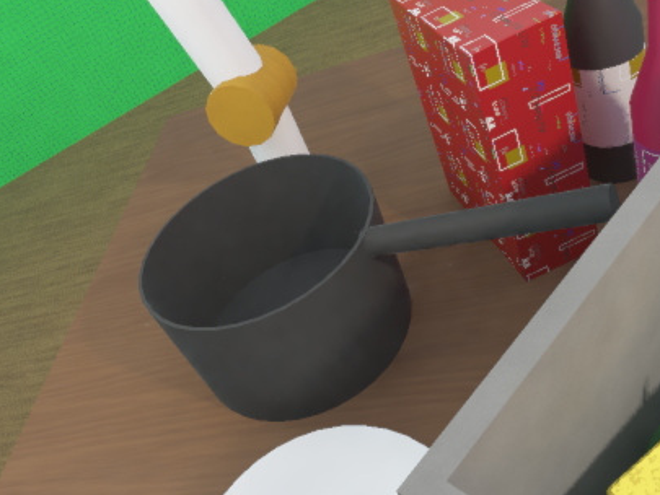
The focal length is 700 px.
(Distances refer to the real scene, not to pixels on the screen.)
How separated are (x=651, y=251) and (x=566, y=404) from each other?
0.237ft

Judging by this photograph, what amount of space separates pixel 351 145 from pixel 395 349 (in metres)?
0.33

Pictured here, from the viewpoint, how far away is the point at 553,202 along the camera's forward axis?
417mm

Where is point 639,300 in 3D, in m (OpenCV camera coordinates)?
(0.127, 0.022, 0.291)

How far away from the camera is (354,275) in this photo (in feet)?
1.61

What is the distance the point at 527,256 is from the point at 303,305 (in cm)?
19.0

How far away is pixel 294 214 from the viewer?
2.150ft

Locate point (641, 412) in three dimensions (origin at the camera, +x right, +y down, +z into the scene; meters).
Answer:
(0.143, 0.076, 0.328)

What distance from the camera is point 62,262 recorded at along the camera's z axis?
2.47 metres

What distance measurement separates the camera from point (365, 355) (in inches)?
20.81

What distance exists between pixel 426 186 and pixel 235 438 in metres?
0.31

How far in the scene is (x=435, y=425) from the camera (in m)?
0.50

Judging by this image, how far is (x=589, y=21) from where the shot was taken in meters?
0.52

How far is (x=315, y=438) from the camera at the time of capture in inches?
19.84

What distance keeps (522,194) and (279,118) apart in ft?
0.77

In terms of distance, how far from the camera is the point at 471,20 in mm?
471

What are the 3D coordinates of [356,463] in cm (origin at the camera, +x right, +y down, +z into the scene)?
(1.8, 14.9, 48.6)

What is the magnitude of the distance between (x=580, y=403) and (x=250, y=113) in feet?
1.37
